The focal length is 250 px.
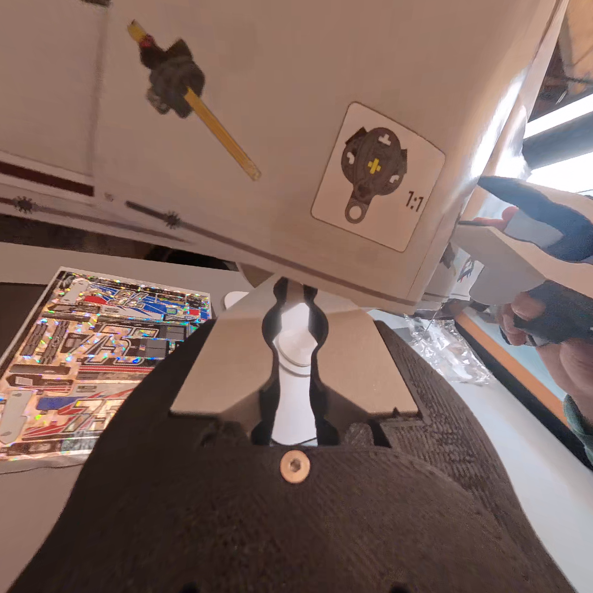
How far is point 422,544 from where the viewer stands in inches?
1.60

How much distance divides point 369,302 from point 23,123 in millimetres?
115

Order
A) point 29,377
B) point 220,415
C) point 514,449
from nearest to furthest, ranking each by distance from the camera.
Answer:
point 220,415, point 29,377, point 514,449

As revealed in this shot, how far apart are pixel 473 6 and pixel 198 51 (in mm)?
96

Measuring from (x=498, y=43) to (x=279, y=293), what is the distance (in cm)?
12.7

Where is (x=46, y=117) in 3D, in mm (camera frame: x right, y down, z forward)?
(-62, -44, 62)

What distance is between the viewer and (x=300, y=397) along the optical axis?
0.976 feet

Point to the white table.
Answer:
[500,449]

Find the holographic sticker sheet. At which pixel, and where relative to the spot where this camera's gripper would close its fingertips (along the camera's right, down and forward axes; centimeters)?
[83,349], offset (-19.1, 6.2, 7.1)

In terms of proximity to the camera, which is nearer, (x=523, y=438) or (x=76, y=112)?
(x=76, y=112)

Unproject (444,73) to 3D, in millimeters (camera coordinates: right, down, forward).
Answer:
(52, -79, 88)

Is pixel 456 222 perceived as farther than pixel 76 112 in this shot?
Yes

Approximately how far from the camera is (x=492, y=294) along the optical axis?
0.594 feet

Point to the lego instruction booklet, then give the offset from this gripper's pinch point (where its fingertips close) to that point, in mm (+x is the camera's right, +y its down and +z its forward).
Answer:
[288,134], offset (-2, -37, -73)

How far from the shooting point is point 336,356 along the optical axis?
0.080 m

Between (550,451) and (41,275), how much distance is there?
0.882 metres

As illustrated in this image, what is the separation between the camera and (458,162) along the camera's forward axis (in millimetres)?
98

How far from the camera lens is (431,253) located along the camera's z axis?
0.108 metres

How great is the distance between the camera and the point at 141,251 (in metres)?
1.319

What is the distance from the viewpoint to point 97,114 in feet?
0.213
